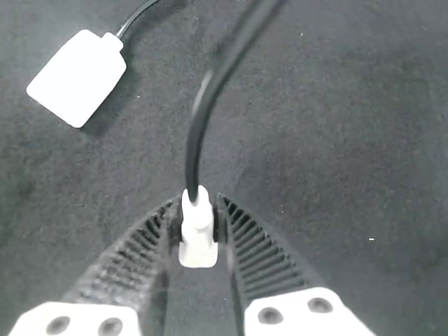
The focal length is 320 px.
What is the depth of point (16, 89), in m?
0.190
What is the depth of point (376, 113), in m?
0.188
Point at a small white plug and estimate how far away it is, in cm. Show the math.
Location: (197, 235)
Opposite edges: (181, 226), (213, 226)
Span in the image = 213 - 181 = 32 px
True span ≈ 1.2 cm
Distance = focal length × true span / span in the image = 320 × 1.2 / 32 = 12.0 cm
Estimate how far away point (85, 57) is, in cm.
17.3
